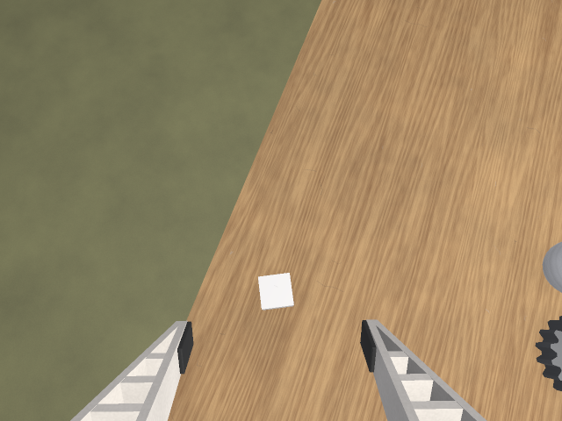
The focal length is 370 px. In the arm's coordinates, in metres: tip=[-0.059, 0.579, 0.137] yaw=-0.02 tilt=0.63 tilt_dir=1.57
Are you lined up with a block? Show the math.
Block: at (276, 291)
Where the gripper would land if lowered straight down: (279, 325)
Gap right in the image ≈ -0.001 m
Gap up in the image ≈ 0.023 m
Image right, in the arm's axes = (cos(yaw), sin(yaw)) = (cos(-0.02), sin(-0.02)) = (1.000, -0.020)
Image up, in the arm's axes = (-sin(yaw), cos(yaw)) = (0.020, 1.000)
Move = gap right × image right + gap up × image up = -0.001 × (1.000, -0.020) + 0.023 × (0.020, 1.000) = (-0.001, 0.023) m
New position = tip + move = (-0.059, 0.579) + (-0.001, 0.023) = (-0.060, 0.602) m
Length of the move = √((-0.001)² + 0.023²) = 0.023 m
Lined up (within 0.02 m)? 0.023 ≥ 0.02, so no
